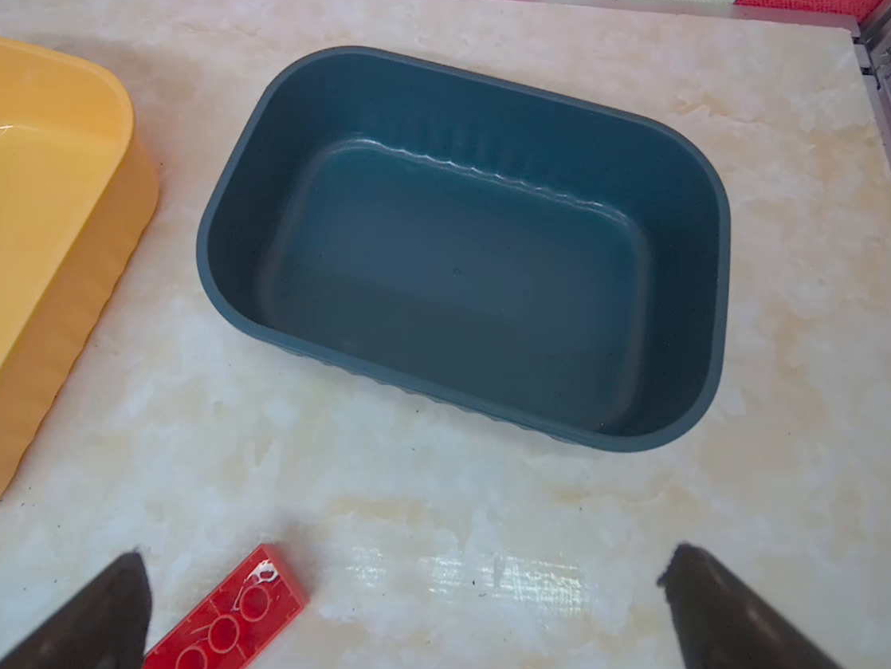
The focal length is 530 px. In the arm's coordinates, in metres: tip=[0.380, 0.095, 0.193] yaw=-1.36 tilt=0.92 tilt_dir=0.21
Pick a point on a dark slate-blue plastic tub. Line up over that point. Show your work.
Dark slate-blue plastic tub: pixel (462, 234)
Spot straight below the gripper: (403, 562)
Offset right in the picture ≈ 0.035 m
Offset up in the picture ≈ 0.165 m
Picture right, in the arm's axes = (cos(yaw), sin(yaw)) = (cos(-1.36), sin(-1.36)) = (0.209, -0.978)
Picture up, in the arm's axes = (-sin(yaw), cos(yaw)) = (0.978, 0.209)
Move = offset right · picture right + offset up · picture up = 0.035 · (0.209, -0.978) + 0.165 · (0.978, 0.209) = (0.169, 0.000) m
Goal = tip + move = (0.380, 0.095) + (0.169, 0.000) = (0.549, 0.095) m
Length of the move = √(0.169² + 0.000²) = 0.169 m
Lined up already (within 0.02 m)? 0.169 ≥ 0.02, so no
